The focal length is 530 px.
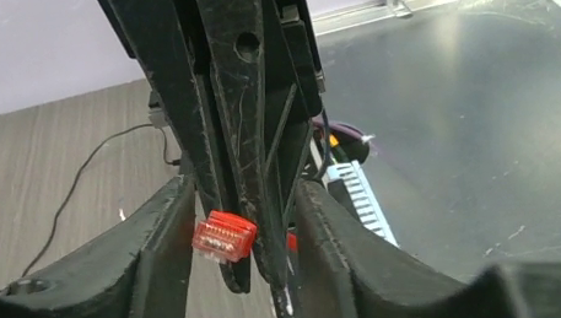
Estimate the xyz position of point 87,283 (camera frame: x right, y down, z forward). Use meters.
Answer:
(-0.027, 0.017, 0.074)

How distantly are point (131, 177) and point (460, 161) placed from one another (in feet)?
1.309

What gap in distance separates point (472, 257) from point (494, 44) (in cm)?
36.7

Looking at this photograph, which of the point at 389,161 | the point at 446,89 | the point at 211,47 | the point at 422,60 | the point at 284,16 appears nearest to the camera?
the point at 211,47

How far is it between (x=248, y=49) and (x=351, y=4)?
735 millimetres

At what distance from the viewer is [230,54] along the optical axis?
0.559ft

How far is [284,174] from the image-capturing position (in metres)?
0.207

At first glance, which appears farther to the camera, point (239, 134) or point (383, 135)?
point (383, 135)

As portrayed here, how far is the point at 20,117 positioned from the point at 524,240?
28.17 inches

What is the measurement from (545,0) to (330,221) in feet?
2.801

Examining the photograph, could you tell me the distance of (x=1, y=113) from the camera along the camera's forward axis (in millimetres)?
850

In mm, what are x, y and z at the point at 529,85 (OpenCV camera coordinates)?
(316, -95, 685)

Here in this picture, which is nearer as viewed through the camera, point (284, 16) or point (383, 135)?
point (284, 16)

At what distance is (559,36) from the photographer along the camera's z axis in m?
0.750

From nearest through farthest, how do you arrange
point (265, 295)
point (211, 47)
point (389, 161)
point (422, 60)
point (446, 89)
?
point (211, 47) < point (265, 295) < point (389, 161) < point (446, 89) < point (422, 60)

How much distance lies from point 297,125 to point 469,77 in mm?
559

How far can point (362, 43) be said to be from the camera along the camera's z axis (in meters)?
0.805

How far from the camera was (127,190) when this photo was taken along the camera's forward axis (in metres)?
0.657

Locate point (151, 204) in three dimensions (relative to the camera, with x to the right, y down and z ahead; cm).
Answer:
(-2.9, 1.0, 11.7)

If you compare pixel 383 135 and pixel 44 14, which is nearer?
pixel 383 135

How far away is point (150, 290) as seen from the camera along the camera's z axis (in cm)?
8.6

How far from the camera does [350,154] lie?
645 millimetres

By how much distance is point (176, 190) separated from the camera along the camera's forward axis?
12.8 cm
